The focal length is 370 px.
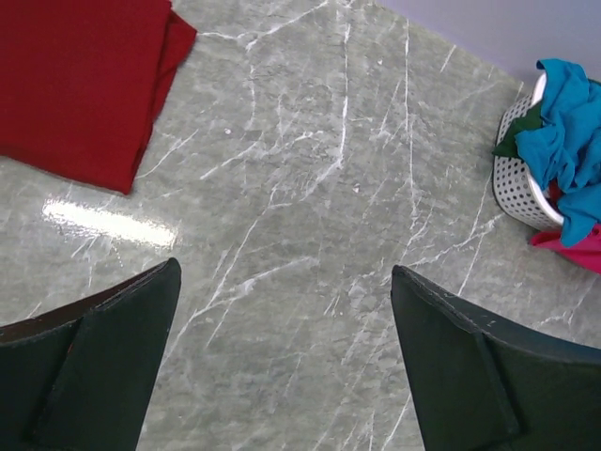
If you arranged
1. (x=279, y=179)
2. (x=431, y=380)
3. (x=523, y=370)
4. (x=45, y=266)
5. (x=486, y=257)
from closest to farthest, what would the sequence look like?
(x=523, y=370) → (x=431, y=380) → (x=45, y=266) → (x=279, y=179) → (x=486, y=257)

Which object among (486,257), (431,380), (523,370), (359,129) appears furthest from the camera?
(486,257)

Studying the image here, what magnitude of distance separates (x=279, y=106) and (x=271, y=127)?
30mm

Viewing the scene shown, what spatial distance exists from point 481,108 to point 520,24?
0.123 meters

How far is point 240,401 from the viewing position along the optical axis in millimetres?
395

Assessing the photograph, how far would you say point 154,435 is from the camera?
0.362 m

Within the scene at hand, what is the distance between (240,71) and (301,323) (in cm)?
31.2

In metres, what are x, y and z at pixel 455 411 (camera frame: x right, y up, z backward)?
(0.038, -0.044, -0.087)

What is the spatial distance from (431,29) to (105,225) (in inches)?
21.35

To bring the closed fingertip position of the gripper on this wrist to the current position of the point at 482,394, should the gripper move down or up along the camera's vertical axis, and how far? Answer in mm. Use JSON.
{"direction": "down", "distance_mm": 17}

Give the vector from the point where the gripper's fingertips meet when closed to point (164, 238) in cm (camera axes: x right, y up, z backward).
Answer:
(-13.7, 0.7, -24.1)

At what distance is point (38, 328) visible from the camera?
8.0cm

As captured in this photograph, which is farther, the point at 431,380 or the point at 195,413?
the point at 195,413

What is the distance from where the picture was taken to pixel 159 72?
39.3cm

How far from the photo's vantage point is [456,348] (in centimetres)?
8.7

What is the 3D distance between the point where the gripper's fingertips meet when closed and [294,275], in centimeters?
28.9

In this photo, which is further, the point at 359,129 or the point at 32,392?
the point at 359,129

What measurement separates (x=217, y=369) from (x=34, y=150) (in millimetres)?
279

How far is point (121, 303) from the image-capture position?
10.1cm

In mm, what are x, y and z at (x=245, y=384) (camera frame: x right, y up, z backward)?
(-58, -171, -399)

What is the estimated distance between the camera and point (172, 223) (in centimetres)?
39.5

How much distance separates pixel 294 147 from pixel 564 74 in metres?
0.403

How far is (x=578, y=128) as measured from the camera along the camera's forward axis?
0.467 m

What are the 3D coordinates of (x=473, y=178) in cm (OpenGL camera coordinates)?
(26.5, 7.4, -55.6)

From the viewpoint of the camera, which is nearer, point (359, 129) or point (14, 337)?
point (14, 337)

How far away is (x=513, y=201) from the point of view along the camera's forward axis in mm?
526

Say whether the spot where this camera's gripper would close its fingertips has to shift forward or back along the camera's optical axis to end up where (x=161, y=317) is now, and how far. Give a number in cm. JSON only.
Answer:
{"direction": "back", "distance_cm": 1.9}
